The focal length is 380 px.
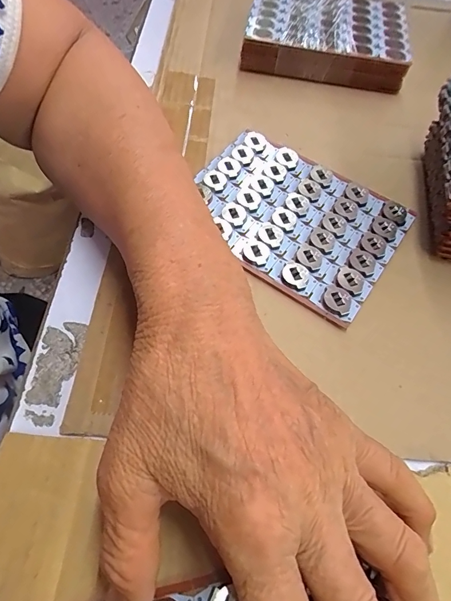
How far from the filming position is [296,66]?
34.3 centimetres

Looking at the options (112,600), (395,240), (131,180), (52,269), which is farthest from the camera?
(52,269)

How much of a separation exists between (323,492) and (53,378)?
149 millimetres

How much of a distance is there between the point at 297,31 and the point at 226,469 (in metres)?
0.377

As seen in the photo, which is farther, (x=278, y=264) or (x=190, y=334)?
(x=278, y=264)

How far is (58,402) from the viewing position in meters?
0.201

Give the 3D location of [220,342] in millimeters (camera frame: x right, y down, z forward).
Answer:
(-2, 16, 148)

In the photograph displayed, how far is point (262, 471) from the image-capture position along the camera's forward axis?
5.11 inches

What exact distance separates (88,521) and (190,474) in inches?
2.93

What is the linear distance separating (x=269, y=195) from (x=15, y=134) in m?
0.179

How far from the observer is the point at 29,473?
0.181 metres

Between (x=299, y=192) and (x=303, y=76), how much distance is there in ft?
0.488

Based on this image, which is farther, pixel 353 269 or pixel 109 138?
pixel 353 269

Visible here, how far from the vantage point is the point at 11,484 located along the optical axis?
7.04 inches

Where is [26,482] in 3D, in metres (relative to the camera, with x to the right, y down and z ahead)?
(-0.095, 0.086, 0.179)

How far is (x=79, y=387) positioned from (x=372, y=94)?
0.346 metres

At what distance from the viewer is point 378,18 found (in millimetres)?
352

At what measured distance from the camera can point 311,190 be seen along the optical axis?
27.6 centimetres

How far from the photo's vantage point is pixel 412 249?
0.263m

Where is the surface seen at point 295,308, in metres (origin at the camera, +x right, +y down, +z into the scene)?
(0.044, 0.005, 0.238)

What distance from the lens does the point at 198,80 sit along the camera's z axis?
1.160 ft

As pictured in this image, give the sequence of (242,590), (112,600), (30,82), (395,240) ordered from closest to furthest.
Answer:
(242,590) → (112,600) → (30,82) → (395,240)

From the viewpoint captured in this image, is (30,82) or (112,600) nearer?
(112,600)
